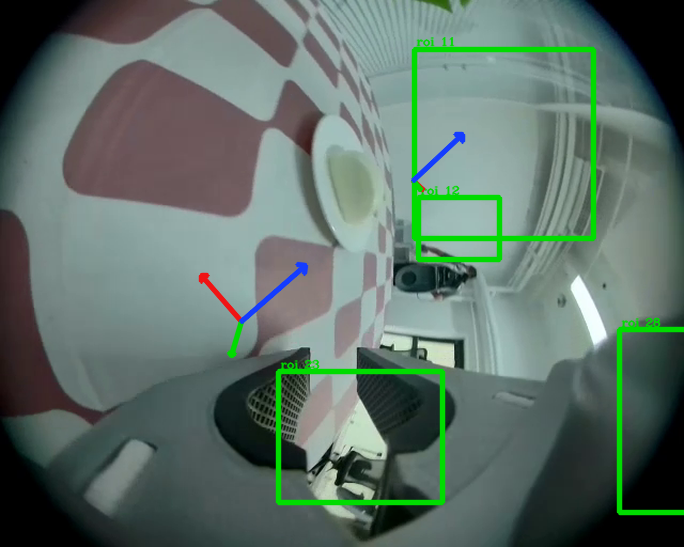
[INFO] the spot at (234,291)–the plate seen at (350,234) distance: 127 mm
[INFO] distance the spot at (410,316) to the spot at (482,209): 2321 mm
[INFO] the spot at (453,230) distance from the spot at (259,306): 3091 mm
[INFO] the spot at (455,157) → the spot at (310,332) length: 2640 mm
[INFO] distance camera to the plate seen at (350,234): 169 mm
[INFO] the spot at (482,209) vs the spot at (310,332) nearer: The spot at (310,332)
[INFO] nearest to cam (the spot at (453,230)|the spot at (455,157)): The spot at (455,157)
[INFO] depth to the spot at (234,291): 73 mm
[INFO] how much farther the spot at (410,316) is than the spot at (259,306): 2949 mm
